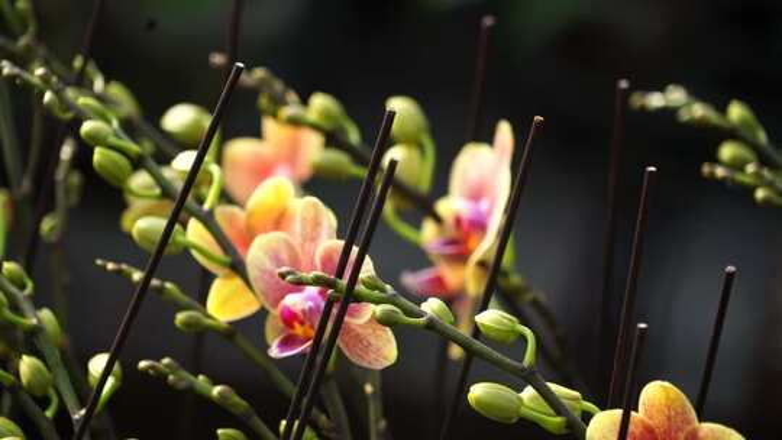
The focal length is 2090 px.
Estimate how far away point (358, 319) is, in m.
0.827
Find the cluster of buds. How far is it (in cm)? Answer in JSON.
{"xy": [526, 405], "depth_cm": 77.8}
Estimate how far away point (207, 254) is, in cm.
88.0
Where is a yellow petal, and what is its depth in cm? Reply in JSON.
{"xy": [268, 204], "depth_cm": 89.9}
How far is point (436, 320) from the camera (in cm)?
75.3
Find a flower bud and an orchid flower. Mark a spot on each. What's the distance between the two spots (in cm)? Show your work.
Flower bud: pixel (559, 392), depth ~ 77.6 cm
Orchid flower: pixel (467, 223), depth ~ 103.5 cm
Difference across the image ~ 6.7 cm
Depth difference = 103.5 - 77.6 = 25.9 cm
Straight-line distance = sqrt(difference across the image**2 + depth difference**2) = sqrt(6.7**2 + 25.9**2) = 26.8 cm
